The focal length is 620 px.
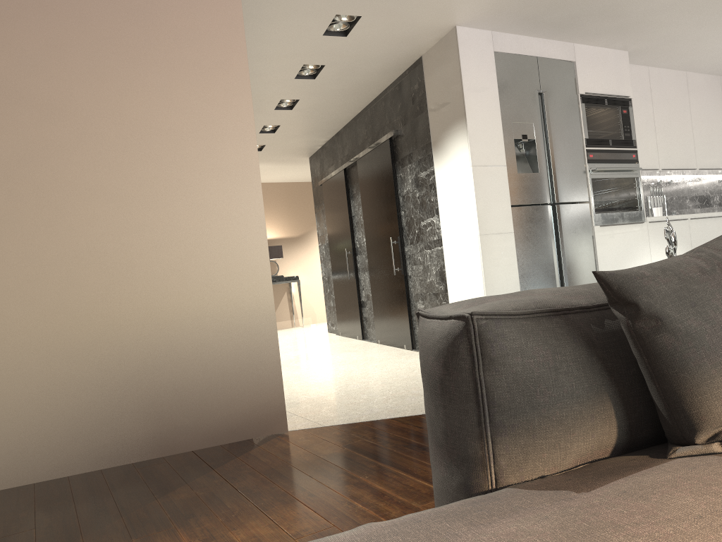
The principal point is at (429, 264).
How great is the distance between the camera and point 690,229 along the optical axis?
5.90 meters

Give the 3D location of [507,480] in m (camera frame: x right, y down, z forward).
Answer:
(0.13, 0.37, 1.07)

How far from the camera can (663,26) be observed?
198 inches

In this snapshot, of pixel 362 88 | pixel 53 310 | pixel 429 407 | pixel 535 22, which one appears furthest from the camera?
pixel 362 88

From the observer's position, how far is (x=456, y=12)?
4299mm

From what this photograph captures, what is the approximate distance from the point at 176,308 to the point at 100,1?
151cm

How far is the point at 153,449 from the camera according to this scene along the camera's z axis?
2962mm

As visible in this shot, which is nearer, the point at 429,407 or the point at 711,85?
the point at 429,407

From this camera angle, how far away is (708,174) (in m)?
7.05

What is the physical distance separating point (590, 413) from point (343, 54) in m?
4.36

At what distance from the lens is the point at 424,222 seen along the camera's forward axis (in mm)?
5389

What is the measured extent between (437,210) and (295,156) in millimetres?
4134

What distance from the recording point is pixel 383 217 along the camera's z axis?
6.18 m

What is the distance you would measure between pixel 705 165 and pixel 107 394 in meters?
5.95

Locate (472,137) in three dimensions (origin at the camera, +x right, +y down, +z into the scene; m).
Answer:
(0.32, -0.93, 4.55)

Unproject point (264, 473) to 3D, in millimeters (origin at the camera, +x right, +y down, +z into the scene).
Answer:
(-678, 854, 2544)

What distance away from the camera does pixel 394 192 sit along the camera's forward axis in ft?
19.2

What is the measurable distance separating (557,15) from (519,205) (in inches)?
55.5

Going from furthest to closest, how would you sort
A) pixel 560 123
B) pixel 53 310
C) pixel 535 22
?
pixel 560 123, pixel 535 22, pixel 53 310

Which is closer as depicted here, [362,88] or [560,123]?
[560,123]

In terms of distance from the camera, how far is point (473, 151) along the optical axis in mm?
4550

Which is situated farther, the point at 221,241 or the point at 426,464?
the point at 221,241

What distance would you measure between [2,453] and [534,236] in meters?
3.57
